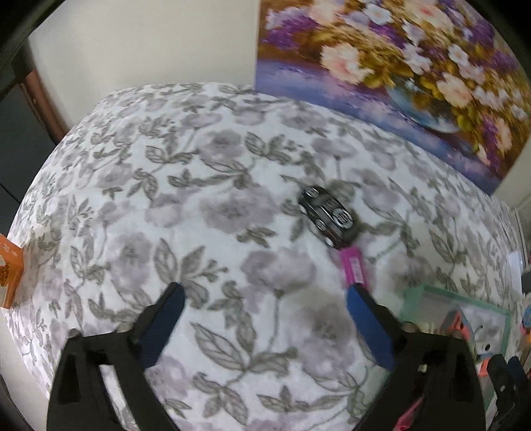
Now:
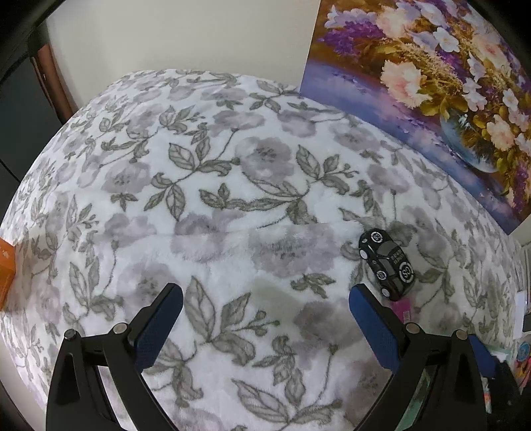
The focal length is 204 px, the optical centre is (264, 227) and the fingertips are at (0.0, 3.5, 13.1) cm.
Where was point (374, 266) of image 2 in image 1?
[312, 217]
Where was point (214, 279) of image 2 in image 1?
[176, 238]
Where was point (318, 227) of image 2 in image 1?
[257, 190]
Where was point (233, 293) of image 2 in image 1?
[190, 248]
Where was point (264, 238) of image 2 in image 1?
[212, 203]
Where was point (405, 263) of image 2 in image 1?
[340, 210]
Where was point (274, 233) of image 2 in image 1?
[220, 198]
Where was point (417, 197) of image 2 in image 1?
[365, 160]
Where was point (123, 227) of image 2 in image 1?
[112, 212]
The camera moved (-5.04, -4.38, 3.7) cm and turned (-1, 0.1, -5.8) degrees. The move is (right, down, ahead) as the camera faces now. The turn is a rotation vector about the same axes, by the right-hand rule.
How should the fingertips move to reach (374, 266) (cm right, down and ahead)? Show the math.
Same point in image 1: (312, 217)
Lens distortion: too large to triangulate
Depth by eye ~ 16.3 cm
Right of the camera ~ 9.9 cm
Down from the camera ~ 3.5 cm
Offset = (right, down, depth) - fingertips = (9.9, 3.5, 16.3) - (0.0, 3.5, 13.1) = (9.9, 0.0, 3.2) cm
Between the fingers? no
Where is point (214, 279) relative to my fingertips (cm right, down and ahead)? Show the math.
Same point in image 1: (176, 238)
Lens distortion: small
Corrected for the turn = (176, 238) rotated by (1, -0.1, 5.8) degrees = (175, 225)
Parallax in y = 225 - 279 = -54 px
Pixels from centre = 225 - 227 = -2 px
Depth = (focal length * move down - pixels from centre * move ahead) / parallax = (204 * (-4.38) - (-2) * 3.7) / (-54) = (-893.52 - (-7.4)) / (-54) = -886.12 / (-54) = 16.4 cm
Right of the camera ~ -4.2 cm
Down from the camera ~ 4.3 cm
Offset = (right, down, depth) - fingertips = (-4.2, 4.3, 16.4) - (0.0, 3.5, 13.1) = (-4.2, 0.8, 3.3) cm
Between the fingers? no
